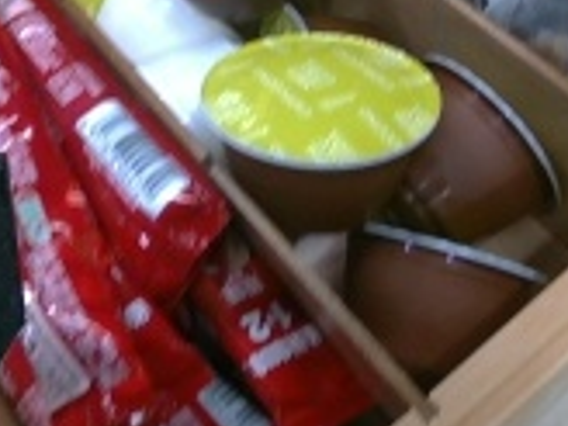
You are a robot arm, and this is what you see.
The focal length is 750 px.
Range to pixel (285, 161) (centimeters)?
15.0
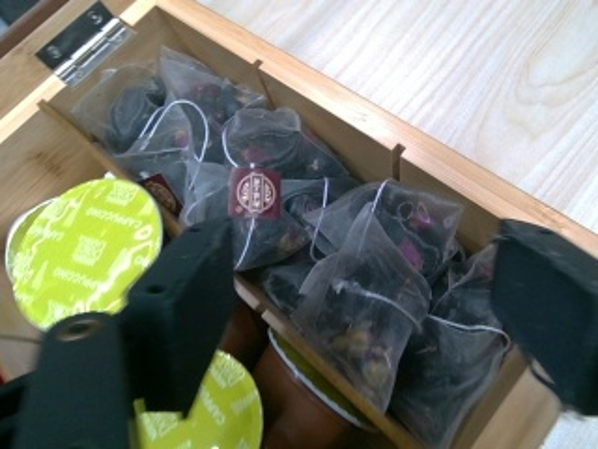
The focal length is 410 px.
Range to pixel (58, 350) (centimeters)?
6.0
